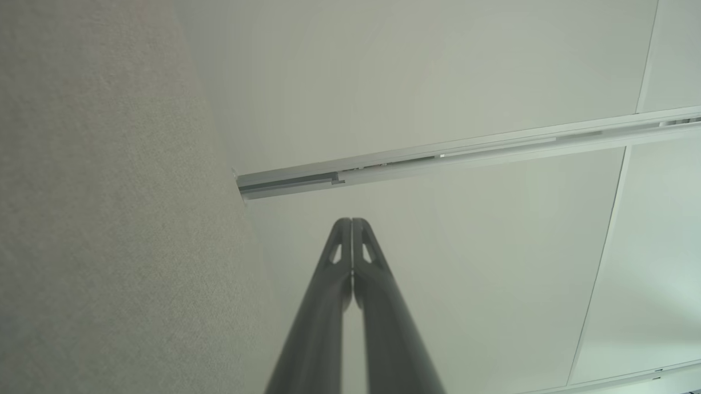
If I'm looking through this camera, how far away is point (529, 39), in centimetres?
approx. 61.5 cm
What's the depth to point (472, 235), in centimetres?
approx. 80.1 cm
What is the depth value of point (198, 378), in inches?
approx. 8.3 in
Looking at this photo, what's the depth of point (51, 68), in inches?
approx. 5.7 in
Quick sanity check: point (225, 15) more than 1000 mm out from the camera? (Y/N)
N
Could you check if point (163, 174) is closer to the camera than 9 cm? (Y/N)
N
